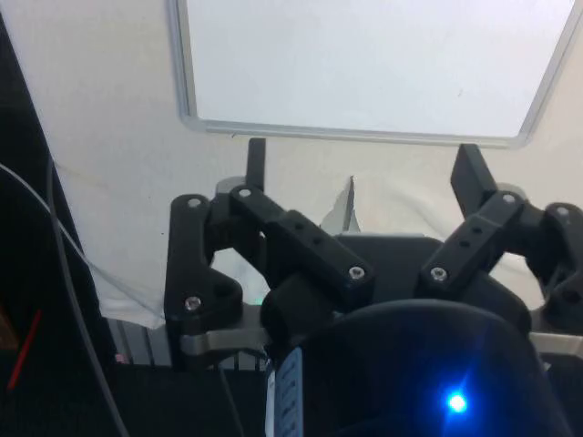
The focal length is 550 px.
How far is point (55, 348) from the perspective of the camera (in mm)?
1060

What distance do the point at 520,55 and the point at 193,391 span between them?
2.594 feet

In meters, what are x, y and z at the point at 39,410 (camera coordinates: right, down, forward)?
(-0.455, 0.327, 1.003)

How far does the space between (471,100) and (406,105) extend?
2.72 inches

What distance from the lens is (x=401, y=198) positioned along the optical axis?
70.7 centimetres

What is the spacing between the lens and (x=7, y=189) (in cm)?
75.9

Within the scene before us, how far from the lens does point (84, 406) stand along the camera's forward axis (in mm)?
1015

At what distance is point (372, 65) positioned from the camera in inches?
22.68

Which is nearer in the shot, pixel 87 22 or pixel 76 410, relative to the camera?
pixel 87 22

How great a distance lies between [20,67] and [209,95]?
19.8 centimetres

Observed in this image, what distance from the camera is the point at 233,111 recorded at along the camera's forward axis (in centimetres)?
62.0

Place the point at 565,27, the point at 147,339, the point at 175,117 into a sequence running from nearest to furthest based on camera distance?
the point at 565,27 < the point at 175,117 < the point at 147,339

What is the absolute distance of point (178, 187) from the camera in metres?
0.714

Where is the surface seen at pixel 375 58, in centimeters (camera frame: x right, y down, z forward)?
(8.4, -17.4, 57.0)

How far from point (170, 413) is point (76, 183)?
498 mm

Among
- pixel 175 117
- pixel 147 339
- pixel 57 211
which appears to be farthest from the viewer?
pixel 147 339

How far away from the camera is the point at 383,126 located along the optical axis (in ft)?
2.071

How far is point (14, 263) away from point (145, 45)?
492 millimetres

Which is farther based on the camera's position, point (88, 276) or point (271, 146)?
point (88, 276)

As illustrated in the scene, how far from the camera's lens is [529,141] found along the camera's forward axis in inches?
25.45

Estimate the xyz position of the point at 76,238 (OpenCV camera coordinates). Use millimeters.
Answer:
(-311, 15, 801)

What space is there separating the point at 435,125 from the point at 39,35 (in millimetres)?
428
